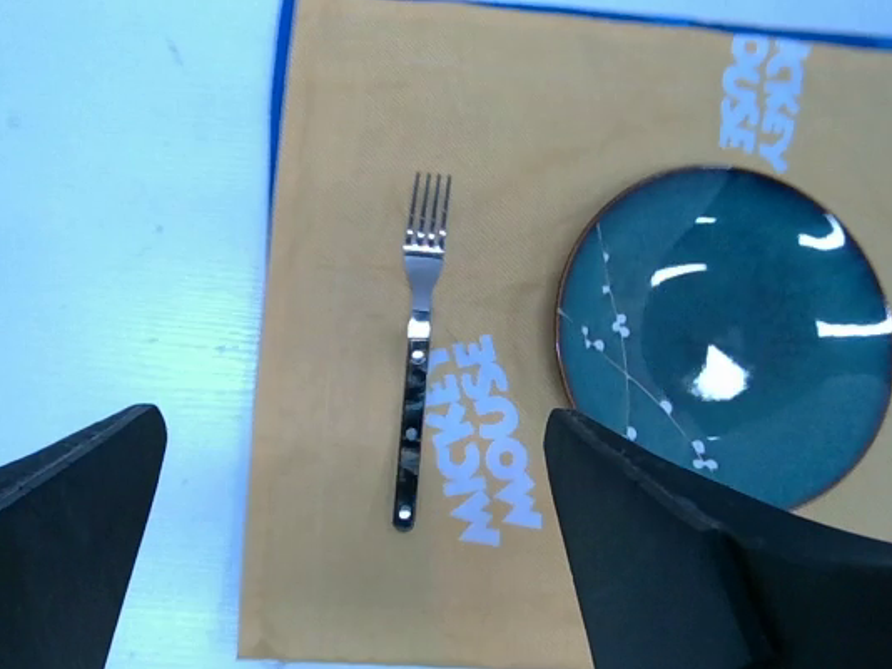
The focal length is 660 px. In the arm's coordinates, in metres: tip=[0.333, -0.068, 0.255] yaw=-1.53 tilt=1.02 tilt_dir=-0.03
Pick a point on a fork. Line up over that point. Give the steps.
Fork: at (420, 353)
Where the gripper would land: (328, 428)
Gap right in the image ≈ 0.054 m
Gap up in the image ≈ 0.044 m
Image right, in the arm's axes = (cos(yaw), sin(yaw)) = (cos(-1.53), sin(-1.53)) = (0.041, -0.999)
Image up, in the arm's axes = (-sin(yaw), cos(yaw)) = (0.999, 0.041)
Move = gap right × image right + gap up × image up = 0.054 × (0.041, -0.999) + 0.044 × (0.999, 0.041) = (0.046, -0.052) m
Target = tip + move = (0.333, -0.068) + (0.046, -0.052) = (0.379, -0.120) m
Length of the move = √(0.046² + (-0.052)²) = 0.069 m
Already lined up (within 0.02 m)? 0.069 ≥ 0.02, so no
